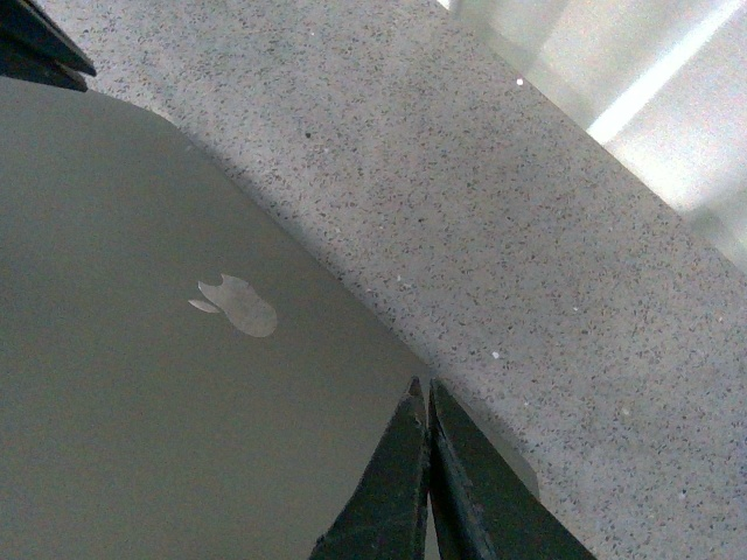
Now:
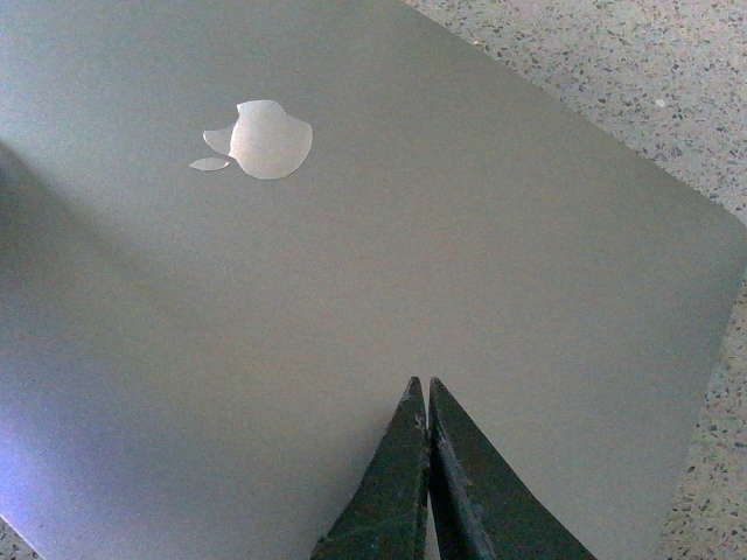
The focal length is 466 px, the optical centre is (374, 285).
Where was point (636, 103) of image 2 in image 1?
[478, 353]
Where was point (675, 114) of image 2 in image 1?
[503, 366]
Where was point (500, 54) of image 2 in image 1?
[385, 300]
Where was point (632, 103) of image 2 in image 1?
[475, 353]
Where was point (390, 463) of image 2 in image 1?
on the gripper
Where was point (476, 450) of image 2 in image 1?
on the gripper
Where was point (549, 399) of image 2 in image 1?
out of view
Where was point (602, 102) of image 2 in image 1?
[454, 349]
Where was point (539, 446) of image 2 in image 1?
out of view
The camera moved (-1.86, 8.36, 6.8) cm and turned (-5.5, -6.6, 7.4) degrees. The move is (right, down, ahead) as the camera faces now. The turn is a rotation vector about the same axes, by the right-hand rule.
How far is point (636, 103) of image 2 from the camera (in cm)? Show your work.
Match in image 1: (478, 353)
Lens distortion: small
With the camera's turn undone = (478, 353) rotated by (5.5, 6.6, -7.4) degrees = (540, 292)
Parallax in y = 292 − 103 = 189 px
Pixels from centre = 292 − 285 = 7 px
Depth = (focal length × move down − pixels from centre × move ahead) ÷ parallax = (466 × 8.36 − 7 × 6.8) ÷ 189 = (3895.76 − 47.6) ÷ 189 = 3848.16 ÷ 189 = 20.4 cm
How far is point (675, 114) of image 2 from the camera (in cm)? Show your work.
Match in image 1: (503, 366)
Lens distortion: small
With the camera's turn undone = (503, 366) rotated by (5.5, 6.6, -7.4) degrees = (568, 302)
Parallax in y = 302 − 114 = 188 px
Pixels from centre = 302 − 285 = 17 px
Depth = (focal length × move down − pixels from centre × move ahead) ÷ parallax = (466 × 8.36 − 17 × 6.8) ÷ 188 = (3895.76 − 115.6) ÷ 188 = 3780.16 ÷ 188 = 20.1 cm
